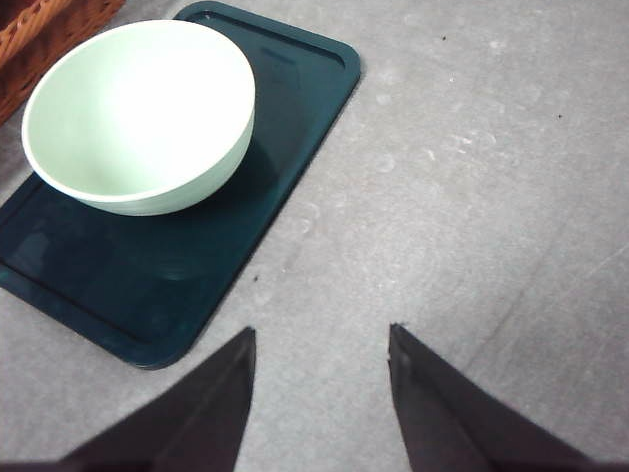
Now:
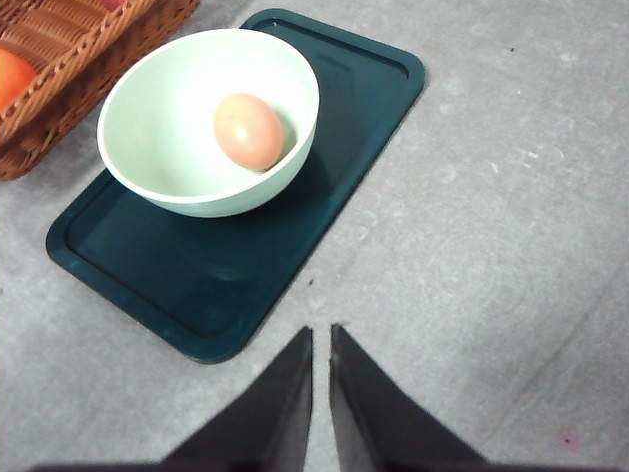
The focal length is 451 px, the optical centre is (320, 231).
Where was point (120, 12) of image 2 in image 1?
[38, 7]
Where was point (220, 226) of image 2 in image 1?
[159, 226]
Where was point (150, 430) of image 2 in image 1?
hidden
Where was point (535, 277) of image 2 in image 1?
[473, 259]
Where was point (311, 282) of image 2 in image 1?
[256, 278]
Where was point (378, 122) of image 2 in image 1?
[317, 114]
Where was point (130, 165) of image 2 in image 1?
[55, 167]
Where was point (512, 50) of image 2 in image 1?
[444, 39]
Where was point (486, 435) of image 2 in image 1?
hidden
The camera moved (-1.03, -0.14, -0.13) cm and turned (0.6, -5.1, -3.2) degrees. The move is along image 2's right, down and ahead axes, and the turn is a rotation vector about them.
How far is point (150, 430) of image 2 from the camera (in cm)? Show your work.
Same point in image 1: hidden, so can't triangulate
Estimated depth ≈ 25.0 cm
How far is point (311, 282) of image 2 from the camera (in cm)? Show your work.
Same point in image 1: (256, 278)
Lens distortion: small
Without the rotation = (256, 278) rotated by (-0.6, 5.1, 3.2) degrees = (294, 280)
Parallax in x = 294 − 311 = -17 px
Pixels from centre = 294 − 320 = -26 px
Depth = (focal length × move right − pixels from centre × move ahead) ÷ parallax = (451 × (-1.03) − (-26) × (-0.13)) ÷ (-17) = (-464.53 − 3.38) ÷ (-17) = -467.91 ÷ (-17) = 27.5 cm
